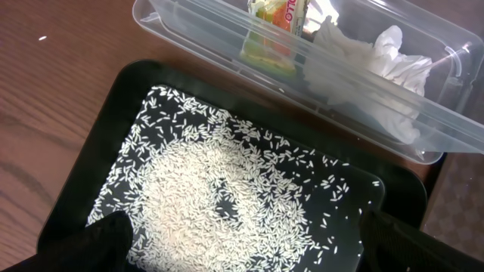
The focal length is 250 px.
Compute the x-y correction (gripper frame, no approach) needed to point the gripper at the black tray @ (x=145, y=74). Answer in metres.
left by 0.087 m; up by 0.026 m
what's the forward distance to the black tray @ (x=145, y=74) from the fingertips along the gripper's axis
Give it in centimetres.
roughly 15.0 cm
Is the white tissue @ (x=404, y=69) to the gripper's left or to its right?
right
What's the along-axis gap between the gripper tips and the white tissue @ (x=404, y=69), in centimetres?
roughly 14.0 cm
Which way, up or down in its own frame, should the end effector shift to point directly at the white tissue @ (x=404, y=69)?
up
